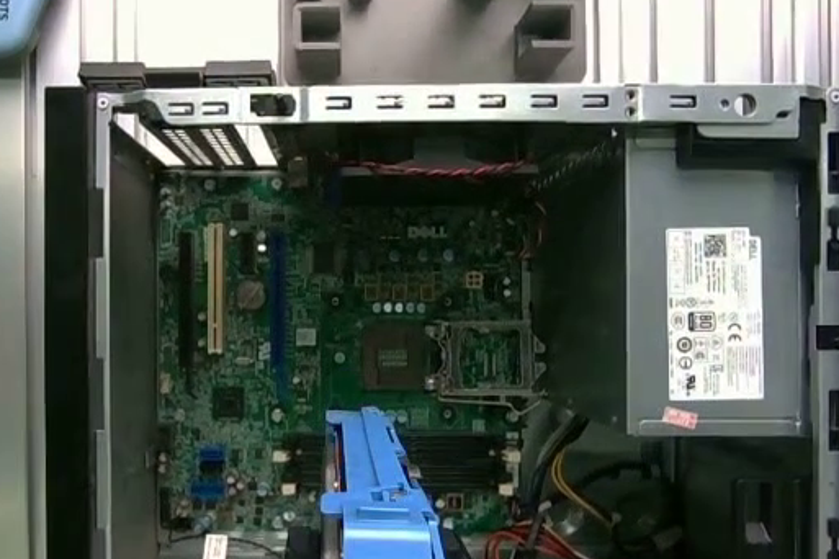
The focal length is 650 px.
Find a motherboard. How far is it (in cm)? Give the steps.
Position in the image: (313, 298)
Edge pixels: (158, 351), (534, 353)
Span in the image = √((534 - 158)² + (353 - 351)²) = 376 px
Physical span ≈ 24.6 cm
Distance from the camera = focal length · physical span / span in the image = 650 · 24.6 / 376 = 42.5 cm
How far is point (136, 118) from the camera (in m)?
0.330
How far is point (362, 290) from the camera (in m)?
0.431
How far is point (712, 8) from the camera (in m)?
0.447
